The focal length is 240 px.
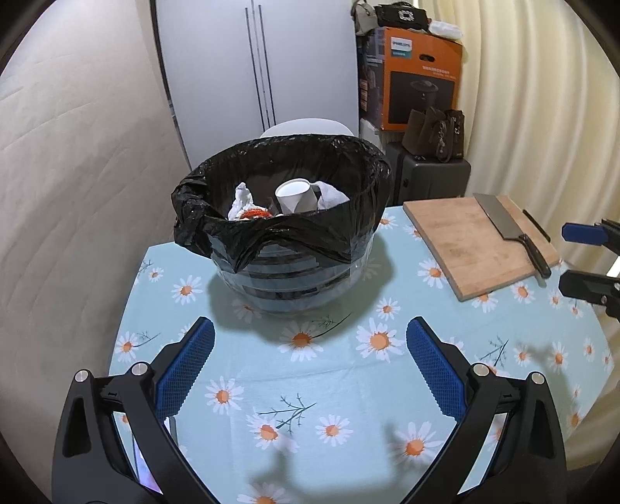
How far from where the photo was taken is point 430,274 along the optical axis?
361mm

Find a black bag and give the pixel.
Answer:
(217, 229)

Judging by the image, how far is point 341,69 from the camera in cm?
95.7

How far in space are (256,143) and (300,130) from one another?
22.91 inches

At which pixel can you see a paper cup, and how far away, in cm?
[297,196], 33.4 cm

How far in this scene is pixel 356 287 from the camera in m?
0.359

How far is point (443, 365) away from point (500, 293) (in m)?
0.371

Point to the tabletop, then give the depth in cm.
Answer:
[349, 388], 25.4 cm

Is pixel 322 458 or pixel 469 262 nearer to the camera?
pixel 322 458

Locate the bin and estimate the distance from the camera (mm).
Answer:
(279, 217), 187 mm

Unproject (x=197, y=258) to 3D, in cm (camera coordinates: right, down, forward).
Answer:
(-21.9, 1.0, 43.3)

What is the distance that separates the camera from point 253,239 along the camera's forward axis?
199 millimetres

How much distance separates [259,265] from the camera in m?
0.228

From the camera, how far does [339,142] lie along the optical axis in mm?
324

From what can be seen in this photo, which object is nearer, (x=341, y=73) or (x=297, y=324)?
(x=297, y=324)

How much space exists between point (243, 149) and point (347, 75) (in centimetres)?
104.5

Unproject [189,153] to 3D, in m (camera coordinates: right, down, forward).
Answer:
(-0.675, -0.561, 1.139)

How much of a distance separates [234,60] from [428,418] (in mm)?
1399

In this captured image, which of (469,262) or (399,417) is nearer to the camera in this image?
(399,417)

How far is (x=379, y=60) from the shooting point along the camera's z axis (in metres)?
0.765

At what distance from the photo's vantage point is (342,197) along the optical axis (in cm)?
35.1
